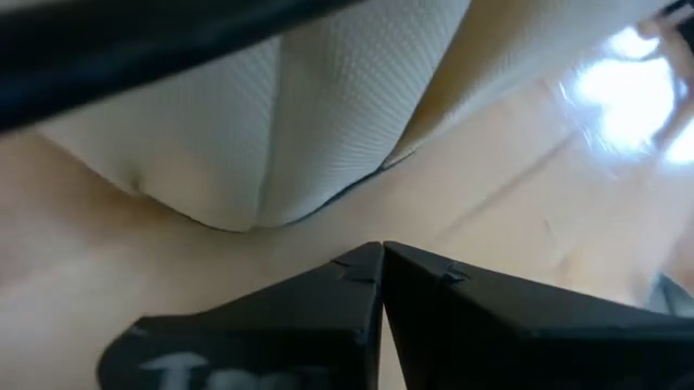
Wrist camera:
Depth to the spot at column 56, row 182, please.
roughly 8.8 cm
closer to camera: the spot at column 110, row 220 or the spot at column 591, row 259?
the spot at column 110, row 220
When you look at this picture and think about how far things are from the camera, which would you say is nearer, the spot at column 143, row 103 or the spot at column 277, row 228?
the spot at column 143, row 103
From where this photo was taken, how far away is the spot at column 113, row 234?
roughly 9.1 cm
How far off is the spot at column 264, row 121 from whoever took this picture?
roughly 6.8 cm
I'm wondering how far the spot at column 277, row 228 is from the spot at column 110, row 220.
roughly 4.5 cm
